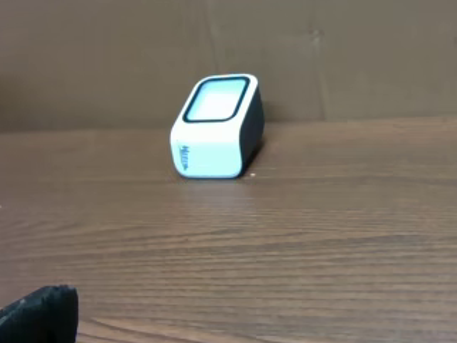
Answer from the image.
> What's the along-axis gap between the gripper tips and the scanner at pixel 215,125?
41.7 cm.
> Relative to the gripper, how far over to the left or right is the scanner at pixel 215,125?
Left 9.7 cm.
